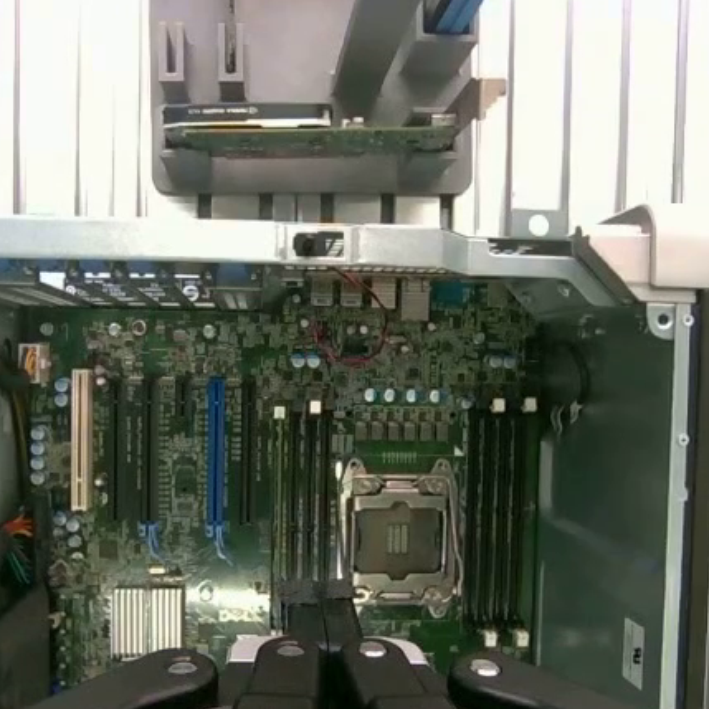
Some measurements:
1. Does the CPU socket measure wider than 30 millimetres across? Yes or no?
Yes.
